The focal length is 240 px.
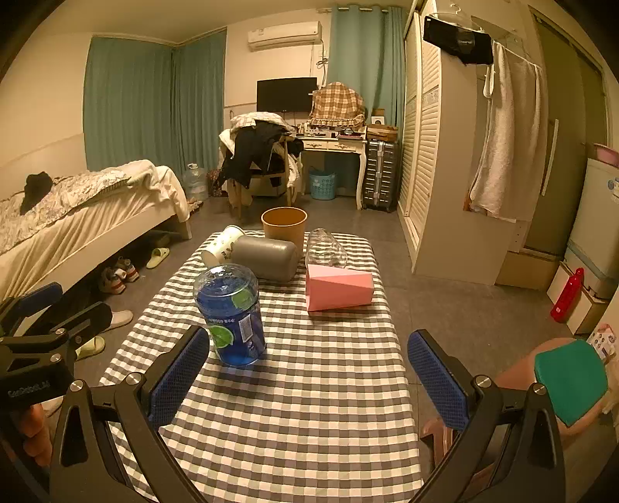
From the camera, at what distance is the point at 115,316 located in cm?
90.1

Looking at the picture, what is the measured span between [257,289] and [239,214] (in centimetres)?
193.0

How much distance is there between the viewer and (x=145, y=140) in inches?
93.95

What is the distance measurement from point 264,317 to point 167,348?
0.497 ft

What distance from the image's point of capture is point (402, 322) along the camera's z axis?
102.7cm

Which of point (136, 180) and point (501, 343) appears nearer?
point (501, 343)

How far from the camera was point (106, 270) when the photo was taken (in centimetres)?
107.3

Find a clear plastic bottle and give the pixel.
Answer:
(324, 249)

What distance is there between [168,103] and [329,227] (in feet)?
10.329

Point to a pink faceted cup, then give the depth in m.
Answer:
[338,288], 0.330 m

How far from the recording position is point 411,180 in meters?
1.789

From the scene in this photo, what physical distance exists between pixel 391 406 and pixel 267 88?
3.099 meters

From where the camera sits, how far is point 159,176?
51.20 inches

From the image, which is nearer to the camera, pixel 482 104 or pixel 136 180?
pixel 482 104

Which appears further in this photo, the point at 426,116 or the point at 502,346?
the point at 426,116

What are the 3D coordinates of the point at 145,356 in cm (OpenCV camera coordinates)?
(-22.6, 13.3, 25.2)

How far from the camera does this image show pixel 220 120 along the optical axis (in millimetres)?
2721

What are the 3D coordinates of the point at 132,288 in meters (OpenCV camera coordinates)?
(-1.077, 0.175, 1.150)

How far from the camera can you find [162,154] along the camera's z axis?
2798mm
